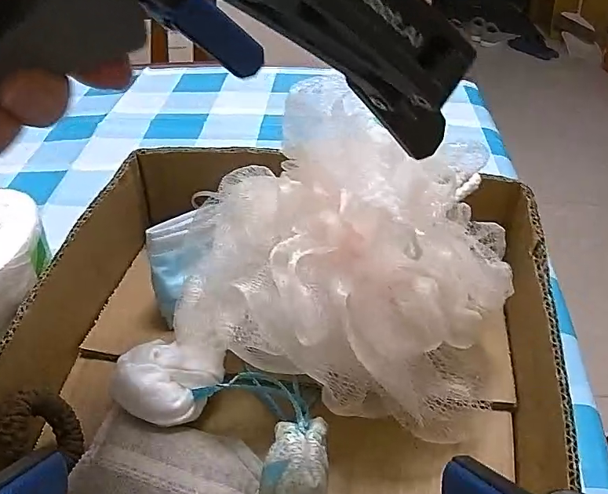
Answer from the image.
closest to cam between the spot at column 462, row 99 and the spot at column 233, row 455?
the spot at column 233, row 455
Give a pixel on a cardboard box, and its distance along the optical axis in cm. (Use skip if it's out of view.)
column 551, row 334, 25.4 centimeters
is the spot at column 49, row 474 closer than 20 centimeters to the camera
yes
